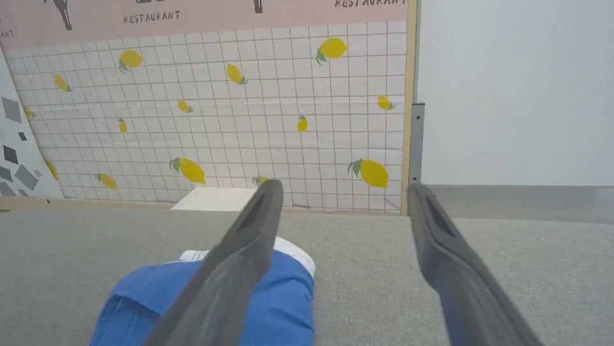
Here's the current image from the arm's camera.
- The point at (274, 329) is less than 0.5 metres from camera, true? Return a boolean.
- true
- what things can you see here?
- folded cloth, grey surface, patterned backdrop, gripper fingers
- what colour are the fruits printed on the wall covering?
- they're yellow with green leaves.
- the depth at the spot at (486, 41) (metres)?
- 0.837 metres
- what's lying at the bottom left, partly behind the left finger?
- a piece of folded fabric
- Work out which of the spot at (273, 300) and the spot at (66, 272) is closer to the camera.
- the spot at (273, 300)
